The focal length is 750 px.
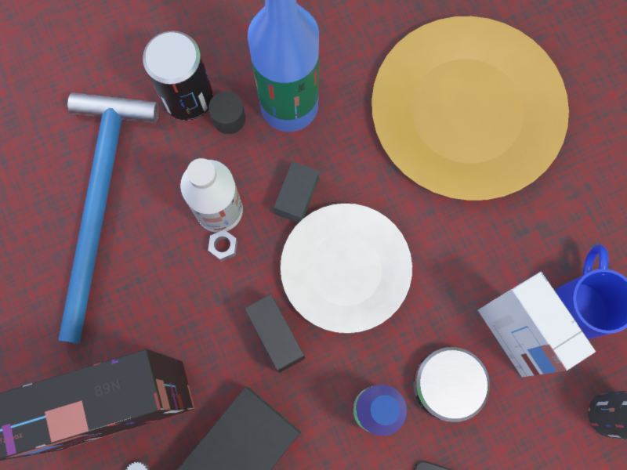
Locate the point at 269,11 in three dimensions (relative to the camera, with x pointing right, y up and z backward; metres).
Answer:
(-0.043, 0.217, -0.729)

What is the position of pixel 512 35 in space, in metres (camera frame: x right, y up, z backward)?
(0.260, 0.260, -0.981)

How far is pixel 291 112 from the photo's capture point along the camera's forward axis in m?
0.908

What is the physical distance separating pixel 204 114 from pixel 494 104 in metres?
0.376

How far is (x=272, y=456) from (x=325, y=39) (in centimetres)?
53.6

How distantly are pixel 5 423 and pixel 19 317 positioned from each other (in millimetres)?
246

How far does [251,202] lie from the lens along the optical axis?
0.950m

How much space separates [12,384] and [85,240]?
0.629 feet

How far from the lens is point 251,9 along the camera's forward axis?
1.010 metres

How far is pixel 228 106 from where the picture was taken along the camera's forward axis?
93.9 centimetres

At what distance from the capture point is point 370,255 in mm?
930

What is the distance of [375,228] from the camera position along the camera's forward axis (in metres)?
0.929

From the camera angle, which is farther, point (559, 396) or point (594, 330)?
point (559, 396)

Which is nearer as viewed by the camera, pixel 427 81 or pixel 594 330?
pixel 594 330

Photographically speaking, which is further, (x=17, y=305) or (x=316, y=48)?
(x=17, y=305)

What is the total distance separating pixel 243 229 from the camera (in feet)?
3.092

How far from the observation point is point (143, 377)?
70.4 cm
